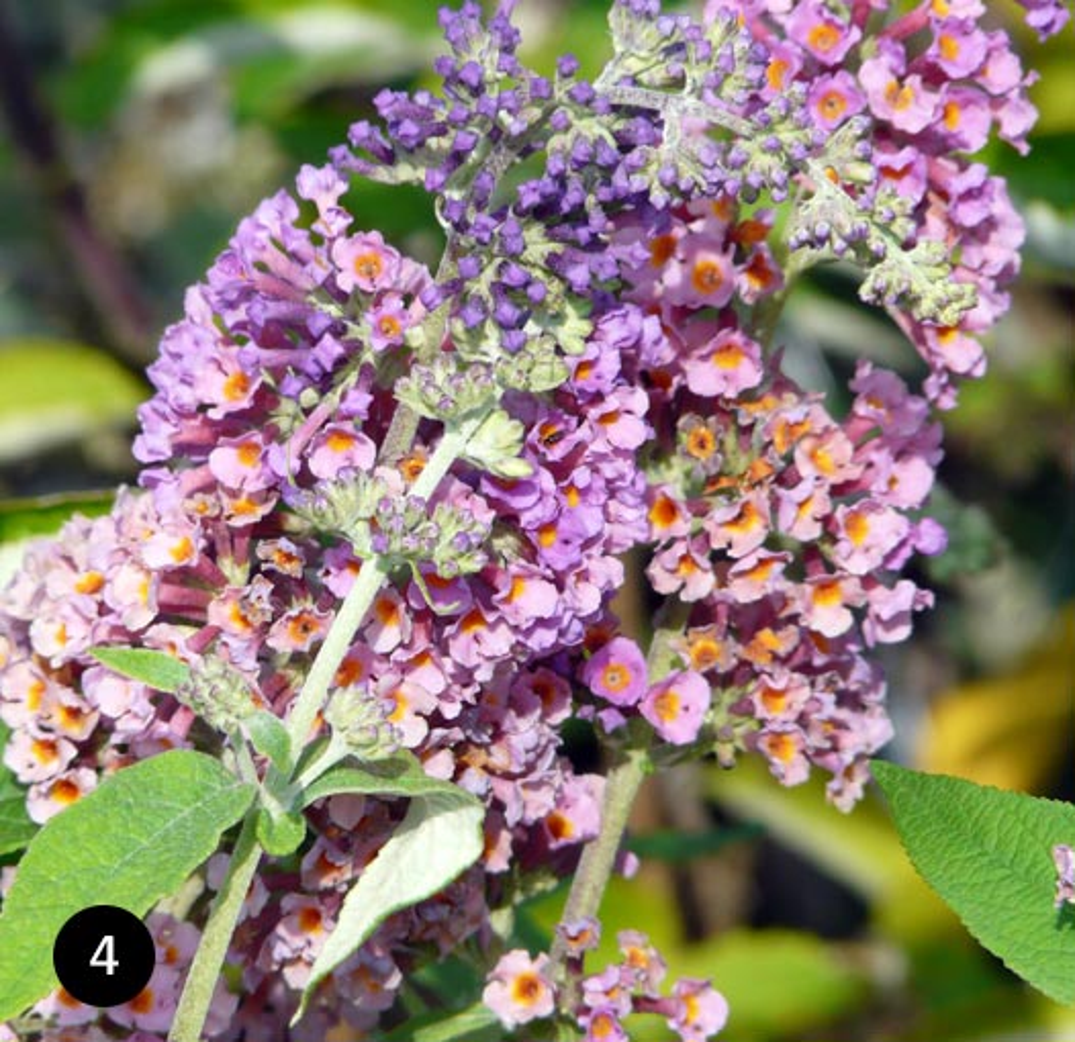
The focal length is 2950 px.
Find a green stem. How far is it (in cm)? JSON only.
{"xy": [616, 806], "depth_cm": 48.1}
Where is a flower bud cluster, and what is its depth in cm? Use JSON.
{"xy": [360, 724], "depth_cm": 42.1}
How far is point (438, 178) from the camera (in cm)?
43.0
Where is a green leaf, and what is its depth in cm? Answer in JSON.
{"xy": [405, 871], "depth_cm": 43.0}
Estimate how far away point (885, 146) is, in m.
0.475
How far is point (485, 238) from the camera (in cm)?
42.1
